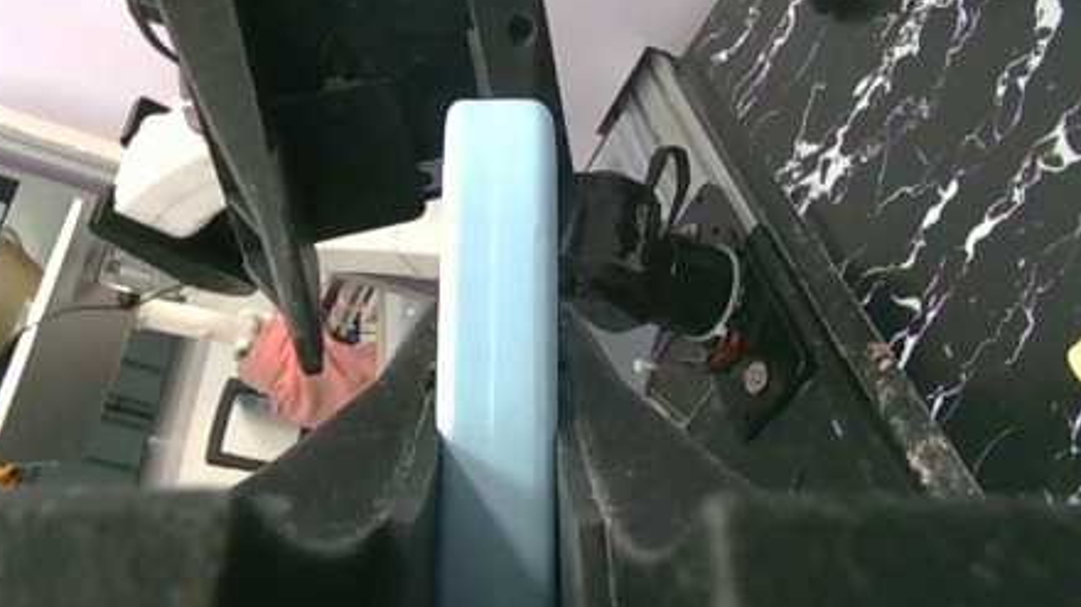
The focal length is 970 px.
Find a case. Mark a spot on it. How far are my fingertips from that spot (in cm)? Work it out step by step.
Where the fingertips would meet: at (505, 322), depth ≈ 14.9 cm
Case: at (497, 332), depth ≈ 9.7 cm
Ahead = object depth − fingertip depth = 9.7 − 14.9 = -5.2 cm
Right of the fingertips ≈ 0.0 cm
Down from the fingertips ≈ -0.6 cm
Distance = √(ahead² + right² + down²) = √((-5.2)² + 0.0² + (-0.6)²) = 5.2 cm
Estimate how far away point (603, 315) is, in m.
0.59
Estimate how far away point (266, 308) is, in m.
1.55
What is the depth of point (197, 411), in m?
2.70
